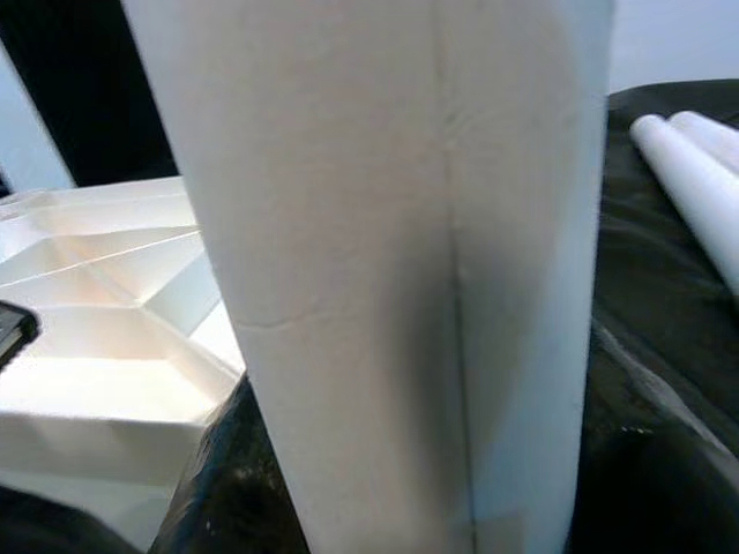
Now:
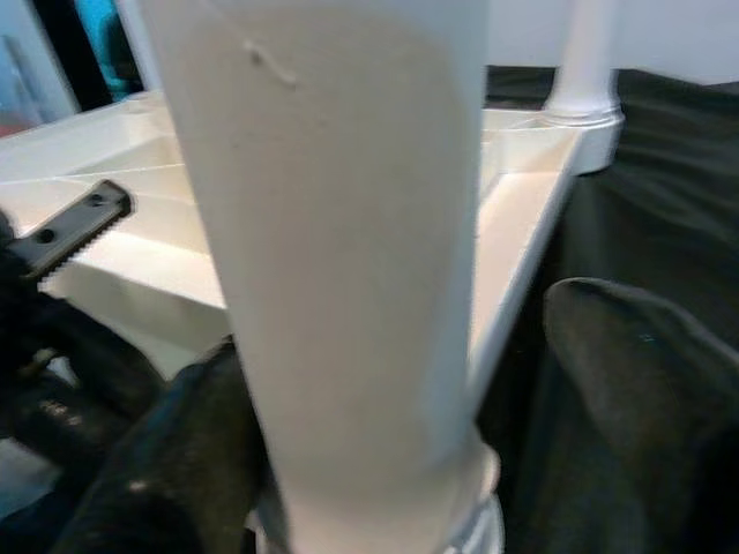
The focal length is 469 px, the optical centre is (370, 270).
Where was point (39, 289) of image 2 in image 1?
out of view
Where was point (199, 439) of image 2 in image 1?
out of view
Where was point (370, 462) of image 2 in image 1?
out of view
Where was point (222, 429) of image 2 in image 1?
out of view
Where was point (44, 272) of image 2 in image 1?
out of view
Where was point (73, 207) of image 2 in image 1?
out of view
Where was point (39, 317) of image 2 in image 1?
out of view
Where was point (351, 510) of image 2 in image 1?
out of view
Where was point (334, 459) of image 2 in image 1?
out of view
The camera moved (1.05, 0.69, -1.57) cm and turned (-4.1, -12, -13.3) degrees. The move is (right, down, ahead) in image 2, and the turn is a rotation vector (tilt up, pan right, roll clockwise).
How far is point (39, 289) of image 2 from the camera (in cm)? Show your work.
Match in image 1: out of view, so can't triangulate
Estimated depth ≈ 15.0 cm
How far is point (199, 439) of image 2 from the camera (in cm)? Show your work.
Match in image 1: out of view, so can't triangulate
Estimated depth ≈ 6.3 cm
